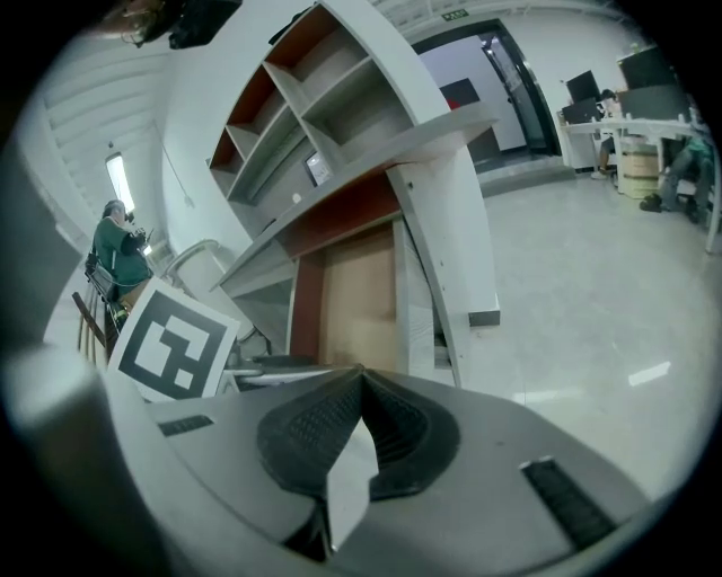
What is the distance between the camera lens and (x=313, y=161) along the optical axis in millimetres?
525

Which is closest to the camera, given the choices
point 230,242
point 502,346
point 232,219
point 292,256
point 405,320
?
point 405,320

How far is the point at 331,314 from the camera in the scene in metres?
0.278

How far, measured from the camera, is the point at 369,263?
0.836 ft

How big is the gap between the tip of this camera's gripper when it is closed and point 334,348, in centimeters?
16.7

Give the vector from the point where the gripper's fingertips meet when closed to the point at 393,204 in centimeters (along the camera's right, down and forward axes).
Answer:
(3.7, -13.0, 5.1)

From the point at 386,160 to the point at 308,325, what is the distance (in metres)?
0.255

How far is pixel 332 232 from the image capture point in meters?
0.211

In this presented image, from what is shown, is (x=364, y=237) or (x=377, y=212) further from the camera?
(x=364, y=237)

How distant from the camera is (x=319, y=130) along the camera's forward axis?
396 millimetres

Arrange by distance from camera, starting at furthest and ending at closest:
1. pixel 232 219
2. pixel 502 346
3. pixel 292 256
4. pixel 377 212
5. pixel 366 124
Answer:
pixel 232 219 → pixel 502 346 → pixel 366 124 → pixel 292 256 → pixel 377 212

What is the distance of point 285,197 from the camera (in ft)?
2.245

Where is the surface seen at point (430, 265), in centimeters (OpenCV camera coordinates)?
(7.4, -1.8, 17.7)

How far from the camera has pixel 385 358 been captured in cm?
20.3

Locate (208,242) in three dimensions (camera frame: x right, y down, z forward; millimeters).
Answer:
(-1380, -347, 1175)

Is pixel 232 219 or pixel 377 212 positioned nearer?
pixel 377 212

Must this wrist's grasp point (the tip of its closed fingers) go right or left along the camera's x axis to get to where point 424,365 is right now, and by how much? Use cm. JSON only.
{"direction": "right", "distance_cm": 7.3}

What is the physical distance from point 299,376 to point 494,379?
710 mm

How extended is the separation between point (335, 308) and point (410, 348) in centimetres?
16.3

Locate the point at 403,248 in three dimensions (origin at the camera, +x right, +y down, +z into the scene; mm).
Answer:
(38, -31, 156)

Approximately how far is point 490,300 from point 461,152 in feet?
1.786

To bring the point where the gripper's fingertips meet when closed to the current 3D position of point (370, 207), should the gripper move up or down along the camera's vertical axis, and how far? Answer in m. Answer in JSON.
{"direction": "up", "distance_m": 0.131}

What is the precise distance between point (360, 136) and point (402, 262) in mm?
513

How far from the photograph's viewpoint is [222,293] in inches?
40.37

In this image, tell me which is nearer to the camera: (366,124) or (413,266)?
(413,266)

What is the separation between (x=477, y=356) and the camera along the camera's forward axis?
22.56 inches

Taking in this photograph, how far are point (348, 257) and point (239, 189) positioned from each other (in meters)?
0.802
